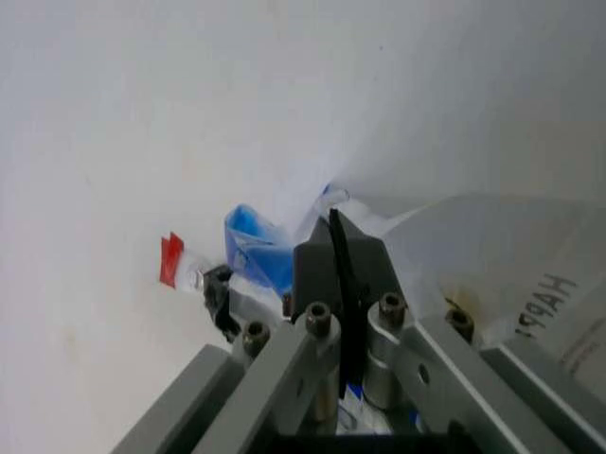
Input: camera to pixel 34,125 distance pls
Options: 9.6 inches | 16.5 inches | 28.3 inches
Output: 16.5 inches
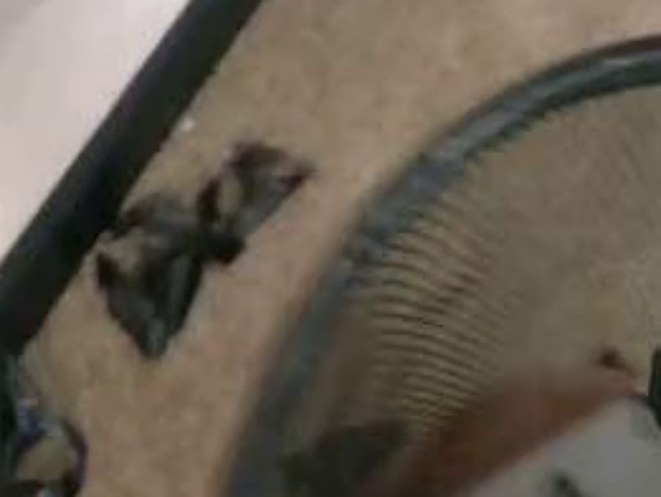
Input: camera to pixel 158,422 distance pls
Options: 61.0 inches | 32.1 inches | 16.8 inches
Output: 16.8 inches
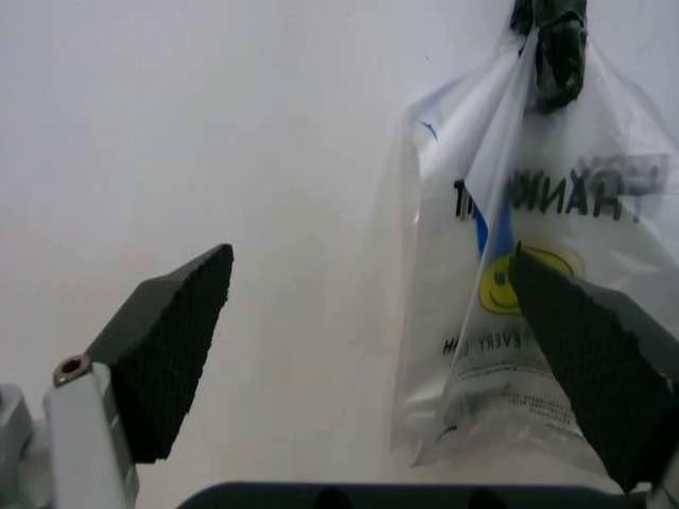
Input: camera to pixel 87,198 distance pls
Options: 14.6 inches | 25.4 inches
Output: 14.6 inches
